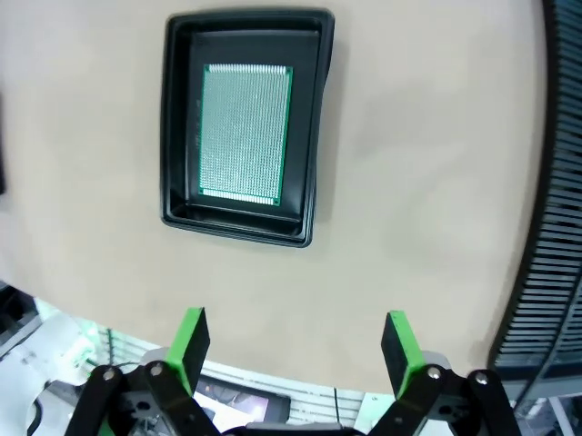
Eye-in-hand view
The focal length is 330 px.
From the lens, the spot at pixel (x=263, y=173) is about 28.1 cm away.
In this image, the depth of the spot at pixel (x=336, y=242) is roughly 29.0 cm.
Of the spot at pixel (x=400, y=133) and the spot at pixel (x=273, y=15), the more distant from the viewpoint is the spot at pixel (x=400, y=133).
Judging by eye, the spot at pixel (x=334, y=263) is 29.8 cm from the camera.
The spot at pixel (x=407, y=93) has a depth from the camera of 23.5 cm.
The spot at pixel (x=560, y=301) is at a depth of 23.7 cm.
The estimated distance from the spot at pixel (x=336, y=242) to the spot at pixel (x=273, y=15) is 19.8 cm.
